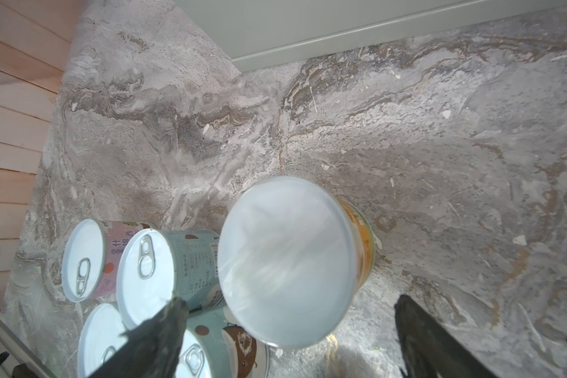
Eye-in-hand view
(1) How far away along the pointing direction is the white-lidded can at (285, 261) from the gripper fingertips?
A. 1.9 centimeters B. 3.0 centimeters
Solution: A
